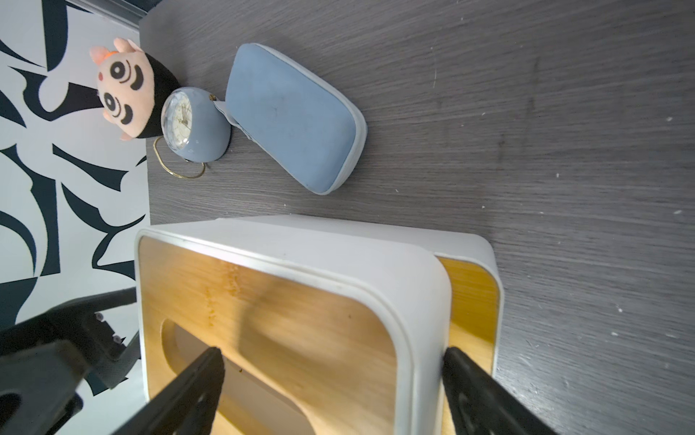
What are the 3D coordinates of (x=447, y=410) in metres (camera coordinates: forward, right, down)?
(0.100, 0.046, 0.073)

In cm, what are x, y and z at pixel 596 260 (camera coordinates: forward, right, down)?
(14.9, 16.1, 2.3)

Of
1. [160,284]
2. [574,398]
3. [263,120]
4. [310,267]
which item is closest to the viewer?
[310,267]

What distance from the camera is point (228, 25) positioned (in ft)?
1.073

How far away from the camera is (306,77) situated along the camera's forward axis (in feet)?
0.693

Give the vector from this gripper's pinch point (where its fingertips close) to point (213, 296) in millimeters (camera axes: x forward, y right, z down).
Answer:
(17, -56, -18)

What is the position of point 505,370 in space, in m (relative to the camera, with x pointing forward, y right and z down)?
(0.181, 0.128, 0.105)

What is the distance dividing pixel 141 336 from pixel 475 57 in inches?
11.41

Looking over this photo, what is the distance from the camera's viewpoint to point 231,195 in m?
0.357

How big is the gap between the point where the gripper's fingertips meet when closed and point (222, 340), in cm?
5.4

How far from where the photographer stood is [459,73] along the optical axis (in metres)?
0.182

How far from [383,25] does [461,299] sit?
216 millimetres

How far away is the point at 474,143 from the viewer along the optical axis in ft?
0.590

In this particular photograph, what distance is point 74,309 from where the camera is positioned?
16.7 cm

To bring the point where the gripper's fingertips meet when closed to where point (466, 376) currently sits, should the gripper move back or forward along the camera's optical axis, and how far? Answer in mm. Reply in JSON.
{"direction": "back", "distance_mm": 19}

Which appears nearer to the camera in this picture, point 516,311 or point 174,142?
point 516,311

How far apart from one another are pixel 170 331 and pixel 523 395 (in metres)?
0.243

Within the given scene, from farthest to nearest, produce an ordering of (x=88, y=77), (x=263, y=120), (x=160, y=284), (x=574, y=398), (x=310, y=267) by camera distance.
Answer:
(x=88, y=77), (x=263, y=120), (x=574, y=398), (x=160, y=284), (x=310, y=267)

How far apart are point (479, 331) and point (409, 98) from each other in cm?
17.1

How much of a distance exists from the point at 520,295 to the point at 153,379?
0.249 metres

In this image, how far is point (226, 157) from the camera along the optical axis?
0.354 meters

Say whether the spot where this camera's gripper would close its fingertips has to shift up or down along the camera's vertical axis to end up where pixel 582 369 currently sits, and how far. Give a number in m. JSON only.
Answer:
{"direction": "down", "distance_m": 0.039}

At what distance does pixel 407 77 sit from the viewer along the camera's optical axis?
0.202 m

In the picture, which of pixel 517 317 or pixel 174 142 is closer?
pixel 517 317

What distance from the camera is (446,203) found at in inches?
7.63

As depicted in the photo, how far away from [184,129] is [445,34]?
0.984 ft

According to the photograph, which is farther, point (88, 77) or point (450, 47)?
point (88, 77)
